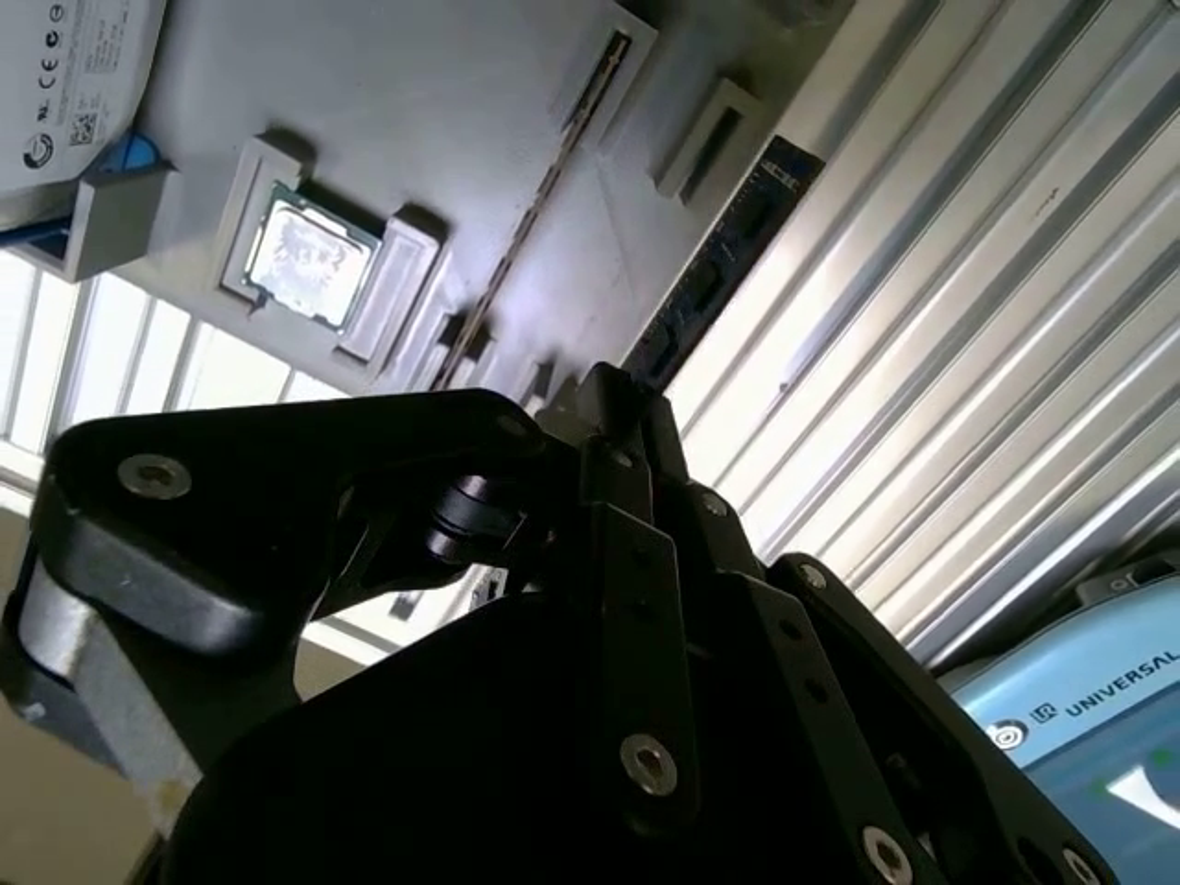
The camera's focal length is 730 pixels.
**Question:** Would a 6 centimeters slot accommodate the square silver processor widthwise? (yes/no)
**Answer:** yes

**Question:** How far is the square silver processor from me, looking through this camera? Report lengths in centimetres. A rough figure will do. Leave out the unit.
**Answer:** 23

